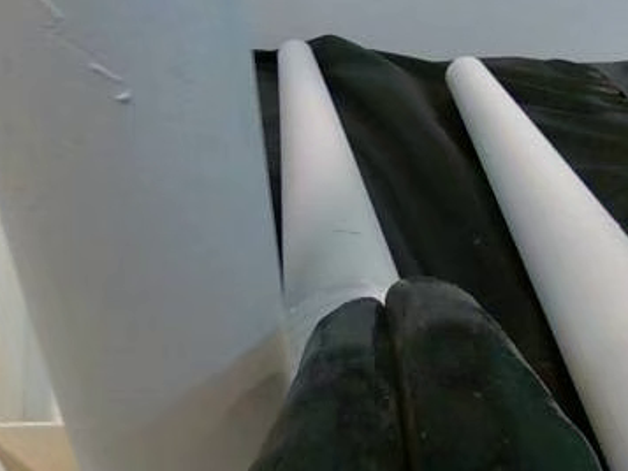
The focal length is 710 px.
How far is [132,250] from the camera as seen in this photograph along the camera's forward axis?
0.08 metres

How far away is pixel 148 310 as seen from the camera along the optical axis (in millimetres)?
84

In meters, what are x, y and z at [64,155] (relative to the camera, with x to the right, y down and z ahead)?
(-0.027, -0.009, 0.077)

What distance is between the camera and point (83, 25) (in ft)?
0.24

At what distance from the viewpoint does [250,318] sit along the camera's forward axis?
9.0 centimetres

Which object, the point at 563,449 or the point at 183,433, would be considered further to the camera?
the point at 183,433

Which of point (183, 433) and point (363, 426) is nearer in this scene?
point (363, 426)

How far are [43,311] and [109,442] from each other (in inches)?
0.78

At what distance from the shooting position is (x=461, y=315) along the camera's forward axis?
2.98 inches

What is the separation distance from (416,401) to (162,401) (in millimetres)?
38

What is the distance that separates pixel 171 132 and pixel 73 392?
0.04 m

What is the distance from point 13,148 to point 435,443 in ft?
0.18

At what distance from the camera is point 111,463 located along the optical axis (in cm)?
9.6

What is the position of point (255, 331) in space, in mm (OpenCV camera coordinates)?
(-7, 12, 91)

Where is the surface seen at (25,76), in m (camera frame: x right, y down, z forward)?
(-0.030, -0.016, 0.074)

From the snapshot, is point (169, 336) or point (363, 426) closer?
point (363, 426)

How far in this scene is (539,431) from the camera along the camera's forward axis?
6.1 centimetres

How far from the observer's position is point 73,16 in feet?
0.23

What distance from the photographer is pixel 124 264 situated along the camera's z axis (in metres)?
0.08
